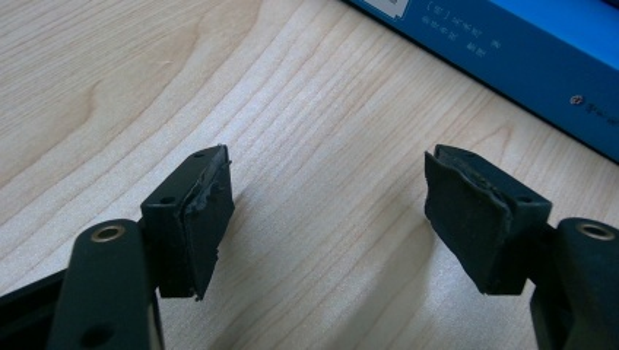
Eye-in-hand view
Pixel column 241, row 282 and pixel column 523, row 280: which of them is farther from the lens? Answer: pixel column 241, row 282
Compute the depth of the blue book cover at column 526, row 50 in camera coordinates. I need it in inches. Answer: ~4.4 in
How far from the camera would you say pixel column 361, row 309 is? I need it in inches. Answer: ~3.7 in
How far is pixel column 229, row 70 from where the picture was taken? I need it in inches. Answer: ~5.2 in
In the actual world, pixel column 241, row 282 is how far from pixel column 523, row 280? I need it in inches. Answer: ~2.9 in
